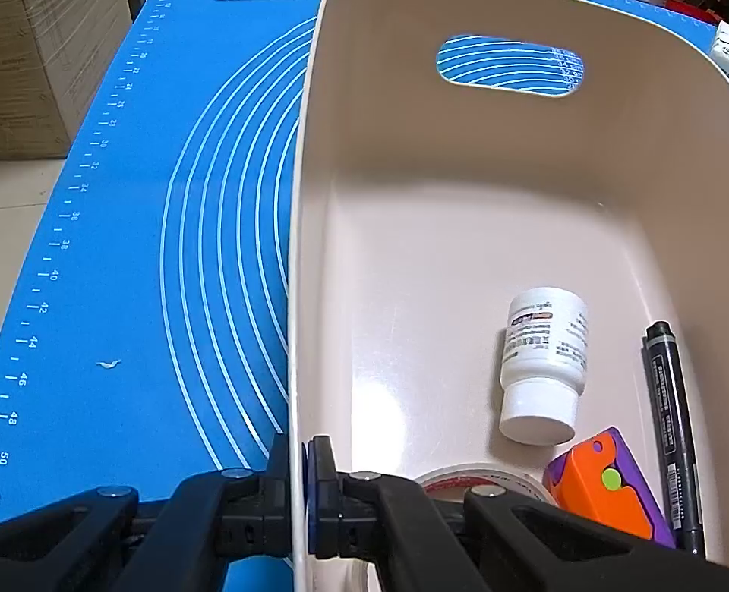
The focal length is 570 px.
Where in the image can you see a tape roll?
[455, 477]

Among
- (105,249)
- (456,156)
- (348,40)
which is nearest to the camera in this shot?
(348,40)

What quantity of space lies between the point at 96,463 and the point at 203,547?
0.172m

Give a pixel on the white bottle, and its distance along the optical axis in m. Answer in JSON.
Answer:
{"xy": [542, 363], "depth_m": 0.221}

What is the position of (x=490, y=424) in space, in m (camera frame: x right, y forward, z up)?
(0.057, 0.242, -0.056)

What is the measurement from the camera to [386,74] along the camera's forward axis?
0.266 metres

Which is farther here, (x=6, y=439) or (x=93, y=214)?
(x=93, y=214)

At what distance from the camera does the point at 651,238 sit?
297 millimetres

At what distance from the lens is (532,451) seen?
23.5 centimetres

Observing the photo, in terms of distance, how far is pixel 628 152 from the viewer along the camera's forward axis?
297 millimetres

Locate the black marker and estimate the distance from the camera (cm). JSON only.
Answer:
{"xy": [671, 424], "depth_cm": 24.2}

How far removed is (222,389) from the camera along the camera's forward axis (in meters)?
0.240

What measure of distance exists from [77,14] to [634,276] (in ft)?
3.094

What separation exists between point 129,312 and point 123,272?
0.025 meters

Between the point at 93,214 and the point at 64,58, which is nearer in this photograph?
the point at 93,214

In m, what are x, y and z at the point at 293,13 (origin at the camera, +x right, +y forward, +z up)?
(-0.052, 0.414, 0.228)

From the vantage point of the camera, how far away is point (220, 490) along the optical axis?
9.5 cm

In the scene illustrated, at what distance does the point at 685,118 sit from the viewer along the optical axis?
255mm

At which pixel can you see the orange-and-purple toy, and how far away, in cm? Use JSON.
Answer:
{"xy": [607, 492], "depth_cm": 20.3}

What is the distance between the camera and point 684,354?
264mm

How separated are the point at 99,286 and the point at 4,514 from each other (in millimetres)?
122
